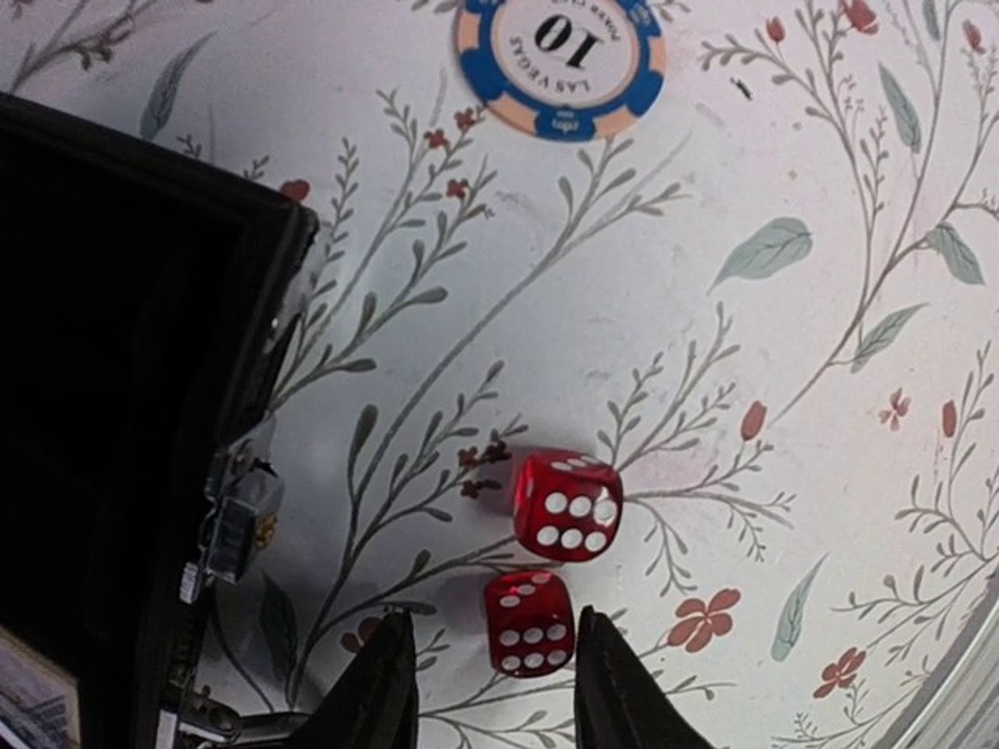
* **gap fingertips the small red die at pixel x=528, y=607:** 1.1 centimetres.
